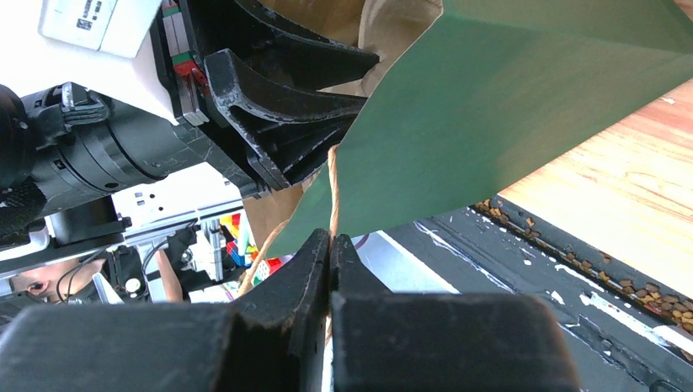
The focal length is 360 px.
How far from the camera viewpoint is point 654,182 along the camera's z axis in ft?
0.95

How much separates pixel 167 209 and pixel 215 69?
38.6 centimetres

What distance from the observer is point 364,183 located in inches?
8.29

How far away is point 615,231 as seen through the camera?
0.32 metres

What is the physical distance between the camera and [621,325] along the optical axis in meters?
0.34

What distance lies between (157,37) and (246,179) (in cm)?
8.3

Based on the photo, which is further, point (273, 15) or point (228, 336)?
point (273, 15)

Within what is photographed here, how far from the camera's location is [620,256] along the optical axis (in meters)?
0.32

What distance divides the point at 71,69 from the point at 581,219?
39.0 cm

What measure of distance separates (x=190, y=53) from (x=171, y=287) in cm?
97.1

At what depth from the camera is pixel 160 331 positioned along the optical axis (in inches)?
1.28

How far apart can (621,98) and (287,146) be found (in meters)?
0.23

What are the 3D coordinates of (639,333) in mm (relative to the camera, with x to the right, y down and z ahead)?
(265, 125, 325)

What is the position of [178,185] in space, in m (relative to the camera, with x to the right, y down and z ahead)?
(-0.210, -0.013, 0.448)

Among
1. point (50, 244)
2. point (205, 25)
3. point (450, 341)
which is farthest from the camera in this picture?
point (50, 244)

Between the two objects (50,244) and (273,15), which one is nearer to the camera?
(273,15)

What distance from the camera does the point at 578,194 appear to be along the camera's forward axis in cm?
33.8

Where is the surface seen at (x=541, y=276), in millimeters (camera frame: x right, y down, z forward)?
(209, 86, 388)

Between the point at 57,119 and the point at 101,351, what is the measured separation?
16.3 cm

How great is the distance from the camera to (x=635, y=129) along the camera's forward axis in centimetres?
29.1

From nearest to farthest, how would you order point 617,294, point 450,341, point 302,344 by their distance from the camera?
point 450,341 → point 302,344 → point 617,294

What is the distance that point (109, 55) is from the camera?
0.11 metres

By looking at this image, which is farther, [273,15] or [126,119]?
[273,15]
